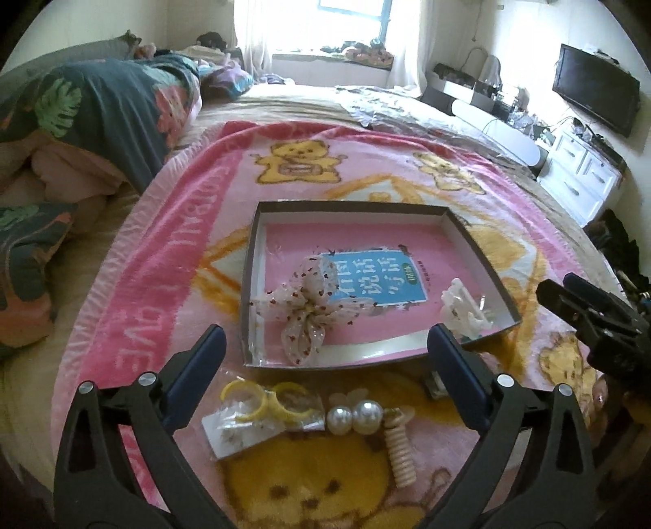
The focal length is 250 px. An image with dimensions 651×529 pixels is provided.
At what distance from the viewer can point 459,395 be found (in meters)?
0.073

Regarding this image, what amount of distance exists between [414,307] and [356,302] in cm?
8.5

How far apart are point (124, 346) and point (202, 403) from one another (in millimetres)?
113

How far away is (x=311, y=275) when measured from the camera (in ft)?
0.798

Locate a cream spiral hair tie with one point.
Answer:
(401, 456)

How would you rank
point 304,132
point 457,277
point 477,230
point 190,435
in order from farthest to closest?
point 304,132
point 477,230
point 457,277
point 190,435

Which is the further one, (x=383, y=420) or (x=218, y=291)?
(x=218, y=291)

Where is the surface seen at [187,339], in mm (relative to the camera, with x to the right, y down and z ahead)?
(-140, 81, 218)

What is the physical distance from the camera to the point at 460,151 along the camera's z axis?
713mm

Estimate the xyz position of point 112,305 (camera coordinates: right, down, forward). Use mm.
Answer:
(-262, 57, 223)

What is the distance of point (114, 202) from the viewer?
38.2cm

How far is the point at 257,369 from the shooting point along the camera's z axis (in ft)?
0.608

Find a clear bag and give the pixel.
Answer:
(265, 403)

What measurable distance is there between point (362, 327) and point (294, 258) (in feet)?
0.392

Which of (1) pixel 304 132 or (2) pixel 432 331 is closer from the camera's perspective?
(2) pixel 432 331

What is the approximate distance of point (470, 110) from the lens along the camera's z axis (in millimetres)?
1655

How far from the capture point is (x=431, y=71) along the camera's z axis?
2.078m

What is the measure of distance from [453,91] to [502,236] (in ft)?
7.635

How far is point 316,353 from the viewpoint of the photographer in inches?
7.85

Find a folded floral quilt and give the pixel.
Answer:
[102,110]

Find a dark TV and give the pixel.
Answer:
(594, 96)

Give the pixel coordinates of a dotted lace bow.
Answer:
(311,311)

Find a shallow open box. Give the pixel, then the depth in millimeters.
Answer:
[261,228], 324 millimeters
